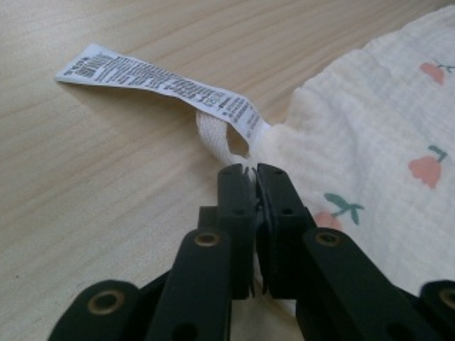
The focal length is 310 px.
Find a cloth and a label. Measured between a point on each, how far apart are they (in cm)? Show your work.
Cloth: pixel (418, 107), depth ≈ 16.8 cm
Label: pixel (154, 80), depth ≈ 13.4 cm
Offset across the image ≈ 13.8 cm
Depth offset = 16.8 - 13.4 = 3.4 cm
Total distance = sqrt(offset across the image^2 + depth offset^2) = sqrt(13.8^2 + 3.4^2) = 14.2 cm
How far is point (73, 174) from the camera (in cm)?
10.9
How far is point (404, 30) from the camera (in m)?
0.208
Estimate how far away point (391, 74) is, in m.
0.178
